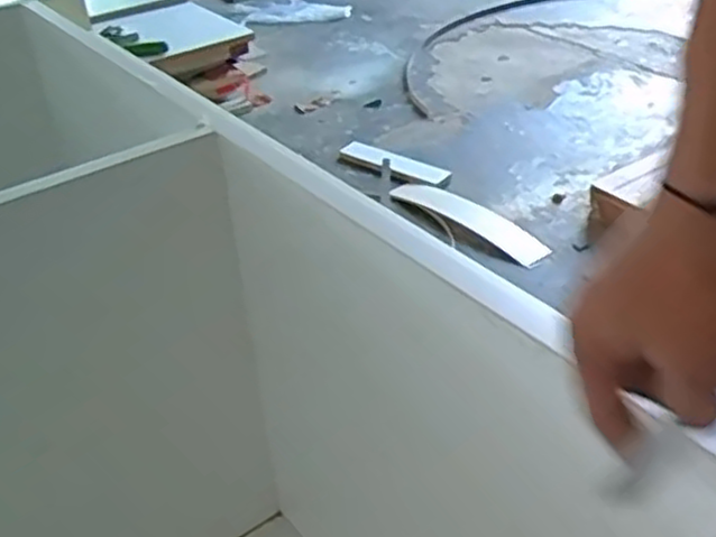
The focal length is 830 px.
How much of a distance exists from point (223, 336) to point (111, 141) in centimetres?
71.4

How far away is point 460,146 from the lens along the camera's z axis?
170.9 centimetres

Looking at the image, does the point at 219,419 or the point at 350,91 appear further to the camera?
the point at 350,91

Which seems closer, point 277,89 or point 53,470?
point 53,470

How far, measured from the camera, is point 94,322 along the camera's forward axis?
645 millimetres

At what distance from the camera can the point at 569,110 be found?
71.78 inches

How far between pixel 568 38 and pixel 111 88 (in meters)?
1.397

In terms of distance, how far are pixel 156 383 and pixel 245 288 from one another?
111mm

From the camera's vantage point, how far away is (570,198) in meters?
1.502

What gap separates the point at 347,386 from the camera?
29.79 inches

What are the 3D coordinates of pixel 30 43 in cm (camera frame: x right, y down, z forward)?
(-43.3, -29.8, 110.9)

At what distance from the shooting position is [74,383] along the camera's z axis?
66.4 centimetres

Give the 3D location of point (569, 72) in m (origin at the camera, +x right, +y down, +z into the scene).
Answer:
(0.513, -0.476, 2.017)

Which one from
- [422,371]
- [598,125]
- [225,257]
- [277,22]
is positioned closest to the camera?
[225,257]

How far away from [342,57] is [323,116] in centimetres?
34.2

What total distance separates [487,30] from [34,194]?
190.5cm

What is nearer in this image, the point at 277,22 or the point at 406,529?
the point at 406,529

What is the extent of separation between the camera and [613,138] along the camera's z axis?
1705 mm

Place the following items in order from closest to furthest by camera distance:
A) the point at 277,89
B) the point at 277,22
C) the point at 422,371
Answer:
the point at 422,371, the point at 277,89, the point at 277,22

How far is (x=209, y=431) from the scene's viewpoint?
756mm

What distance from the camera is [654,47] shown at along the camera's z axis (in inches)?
82.16

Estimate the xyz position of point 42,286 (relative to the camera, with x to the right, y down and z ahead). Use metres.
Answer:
(-0.227, 0.013, 0.602)

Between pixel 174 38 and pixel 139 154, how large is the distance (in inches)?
55.00
